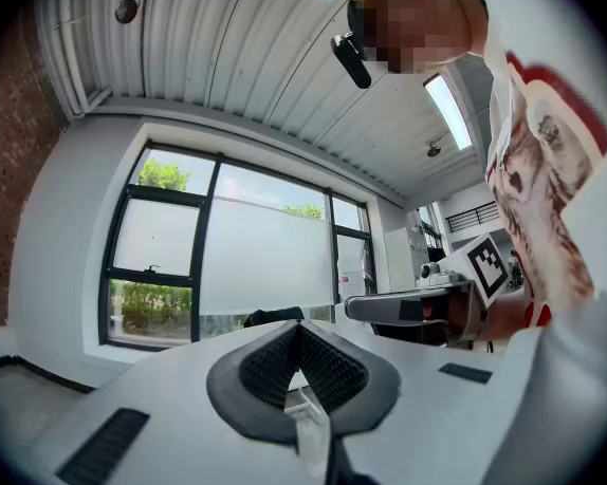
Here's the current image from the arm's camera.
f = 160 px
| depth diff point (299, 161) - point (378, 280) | -0.57 m. |
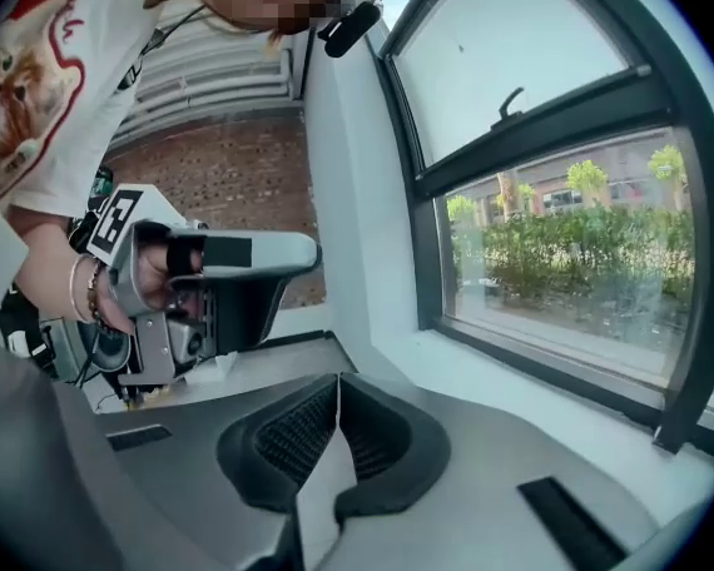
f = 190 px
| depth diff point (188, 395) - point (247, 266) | 0.83 m. |
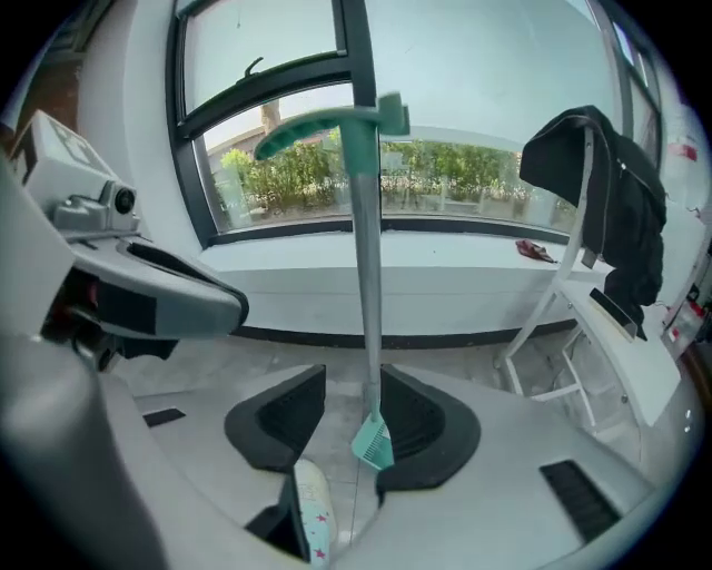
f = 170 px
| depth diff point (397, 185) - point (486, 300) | 0.16 m. |
